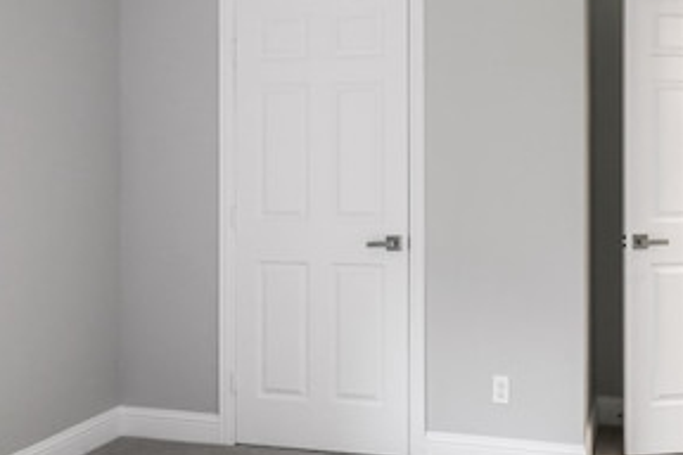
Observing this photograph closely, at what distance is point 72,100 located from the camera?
12.0ft

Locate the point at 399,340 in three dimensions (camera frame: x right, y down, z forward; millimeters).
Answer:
(270, 492, 3426)

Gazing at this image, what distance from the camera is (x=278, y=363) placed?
368cm

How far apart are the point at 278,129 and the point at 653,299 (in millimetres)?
1853

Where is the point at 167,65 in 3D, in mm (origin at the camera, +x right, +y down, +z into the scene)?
(-799, -776, 3795)

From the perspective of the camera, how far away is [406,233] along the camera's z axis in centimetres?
339

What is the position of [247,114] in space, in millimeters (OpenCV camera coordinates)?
(-411, -525, 3650)

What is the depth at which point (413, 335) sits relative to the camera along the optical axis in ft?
11.1

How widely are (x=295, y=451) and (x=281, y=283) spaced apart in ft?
2.49

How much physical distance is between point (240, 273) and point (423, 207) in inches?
37.2

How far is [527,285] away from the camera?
3.15m

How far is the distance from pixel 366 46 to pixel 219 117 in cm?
78

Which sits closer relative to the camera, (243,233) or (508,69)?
(508,69)

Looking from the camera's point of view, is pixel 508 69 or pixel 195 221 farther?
pixel 195 221

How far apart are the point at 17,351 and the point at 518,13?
2485mm

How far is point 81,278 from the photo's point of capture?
3748mm

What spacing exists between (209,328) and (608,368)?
6.38 feet

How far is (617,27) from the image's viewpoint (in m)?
3.59

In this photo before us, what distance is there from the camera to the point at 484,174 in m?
3.21

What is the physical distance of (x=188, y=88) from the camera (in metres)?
3.75

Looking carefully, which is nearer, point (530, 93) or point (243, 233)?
point (530, 93)
